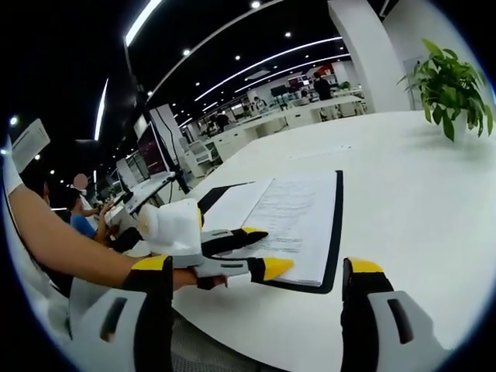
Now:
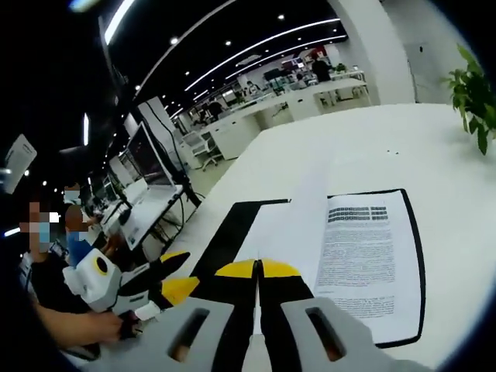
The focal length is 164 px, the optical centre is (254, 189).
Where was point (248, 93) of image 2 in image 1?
[255, 108]
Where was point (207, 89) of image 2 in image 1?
[216, 101]
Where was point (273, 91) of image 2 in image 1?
[280, 107]
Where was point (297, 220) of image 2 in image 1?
[248, 194]
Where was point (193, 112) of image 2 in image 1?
[202, 123]
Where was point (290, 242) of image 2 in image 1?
[237, 206]
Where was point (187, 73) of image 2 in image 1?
[197, 83]
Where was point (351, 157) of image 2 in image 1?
[309, 154]
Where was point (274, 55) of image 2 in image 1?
[283, 71]
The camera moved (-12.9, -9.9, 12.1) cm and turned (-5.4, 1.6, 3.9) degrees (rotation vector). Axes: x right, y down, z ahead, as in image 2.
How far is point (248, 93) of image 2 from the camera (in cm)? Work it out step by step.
Same point in image 1: (255, 108)
Lens distortion: too large to triangulate
Estimated depth ≈ 521.1 cm
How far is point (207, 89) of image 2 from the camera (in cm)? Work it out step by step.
Same point in image 1: (216, 101)
Lens distortion: too large to triangulate
Estimated depth ≈ 500.7 cm
